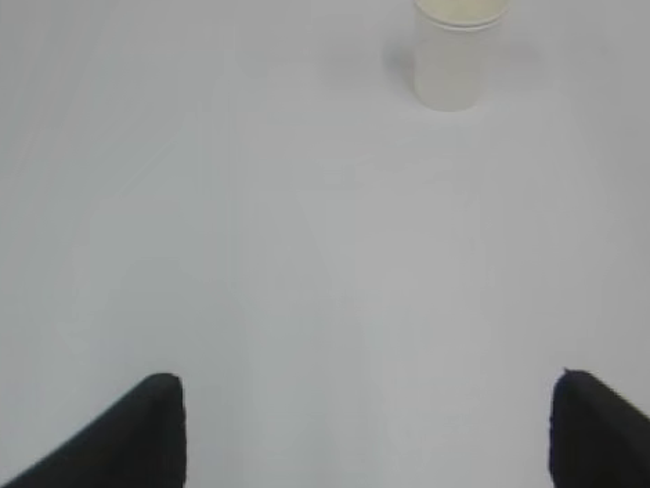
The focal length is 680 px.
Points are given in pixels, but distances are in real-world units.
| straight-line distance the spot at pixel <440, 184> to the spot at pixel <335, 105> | 11.3 cm |
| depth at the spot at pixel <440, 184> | 47.8 cm |
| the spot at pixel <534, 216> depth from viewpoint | 45.7 cm |
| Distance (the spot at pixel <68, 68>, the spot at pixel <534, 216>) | 38.5 cm |
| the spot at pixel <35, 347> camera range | 40.1 cm |
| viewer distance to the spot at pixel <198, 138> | 51.1 cm |
